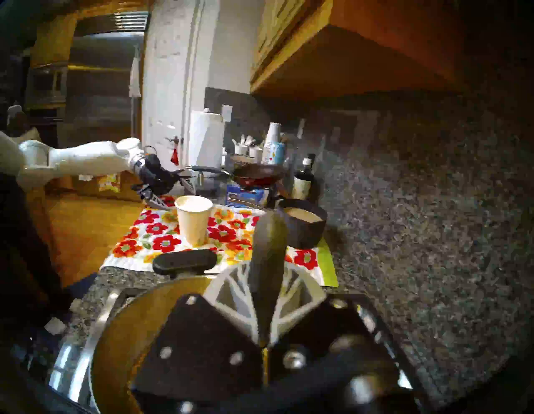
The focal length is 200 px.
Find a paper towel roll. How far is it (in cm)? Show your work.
Position in the image: (206, 127)
Edge pixels: (189, 136), (222, 139)
Span in pixels = √((222 - 189)² + (139 - 136)²) = 33 px
Real span ≈ 15.1 cm
Distance = focal length · real span / span in pixels = 200 · 15.1 / 33 = 91.5 cm
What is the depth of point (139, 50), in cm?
165.7
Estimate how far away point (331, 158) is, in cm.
75.6
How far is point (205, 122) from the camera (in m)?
0.857
